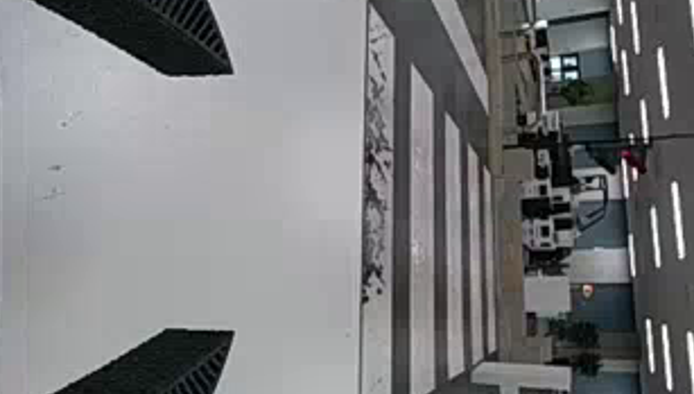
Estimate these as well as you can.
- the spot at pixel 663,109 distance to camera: 25 feet.
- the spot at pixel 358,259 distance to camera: 2 feet.
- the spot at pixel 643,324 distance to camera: 37 feet.
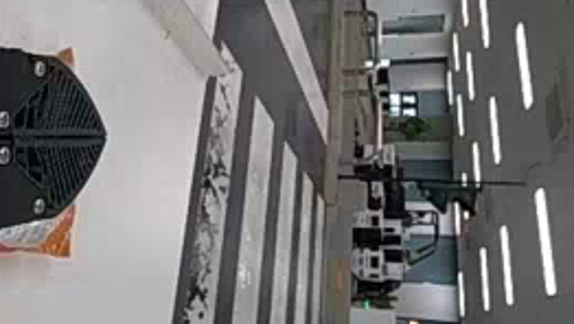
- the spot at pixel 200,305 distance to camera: 8 feet.
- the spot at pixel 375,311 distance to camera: 28 feet.
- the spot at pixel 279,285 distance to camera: 14 feet.
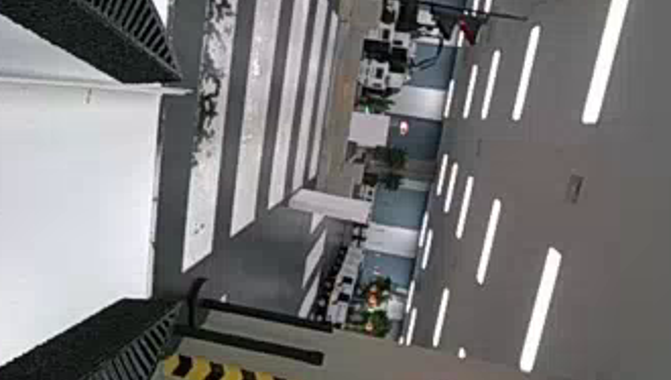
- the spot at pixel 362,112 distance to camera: 28 feet.
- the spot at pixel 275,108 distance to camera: 13 feet.
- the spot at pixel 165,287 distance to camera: 8 feet.
